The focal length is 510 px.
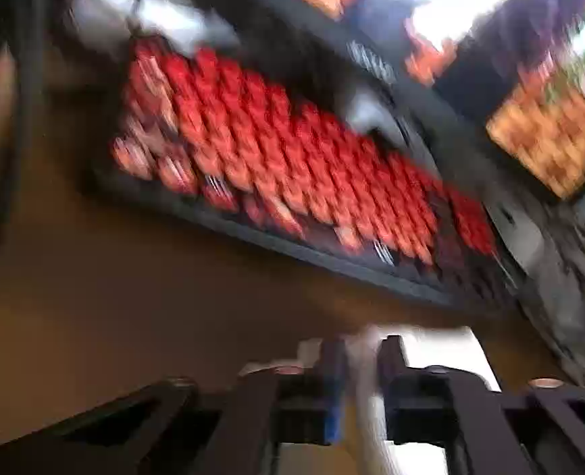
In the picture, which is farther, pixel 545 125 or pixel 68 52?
pixel 545 125

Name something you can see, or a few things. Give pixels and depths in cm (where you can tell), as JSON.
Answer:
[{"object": "cream cloth", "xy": [435, 353]}, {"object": "grey crumpled cloth", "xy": [581, 299], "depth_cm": 44.4}]

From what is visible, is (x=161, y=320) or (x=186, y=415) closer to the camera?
(x=186, y=415)

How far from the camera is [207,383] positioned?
0.661 feet

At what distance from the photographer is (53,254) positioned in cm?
19.3

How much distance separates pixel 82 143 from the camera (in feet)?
0.807

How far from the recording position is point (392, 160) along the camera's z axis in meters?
0.390

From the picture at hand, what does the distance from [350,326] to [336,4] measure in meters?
0.213

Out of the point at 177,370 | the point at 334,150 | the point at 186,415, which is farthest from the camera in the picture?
the point at 334,150

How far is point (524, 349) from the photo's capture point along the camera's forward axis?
0.415 meters

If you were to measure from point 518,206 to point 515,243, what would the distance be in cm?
7.1

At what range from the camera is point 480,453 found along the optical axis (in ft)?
0.218

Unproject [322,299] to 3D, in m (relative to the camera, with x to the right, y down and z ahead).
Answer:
(0.017, 0.036, 0.286)

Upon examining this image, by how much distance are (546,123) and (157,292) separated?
387 millimetres

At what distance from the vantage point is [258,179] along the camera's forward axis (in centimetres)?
27.5

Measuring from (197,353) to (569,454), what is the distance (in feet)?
0.547

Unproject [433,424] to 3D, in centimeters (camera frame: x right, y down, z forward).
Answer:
(2.7, 3.7, 9.2)

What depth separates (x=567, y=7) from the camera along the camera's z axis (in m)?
0.342
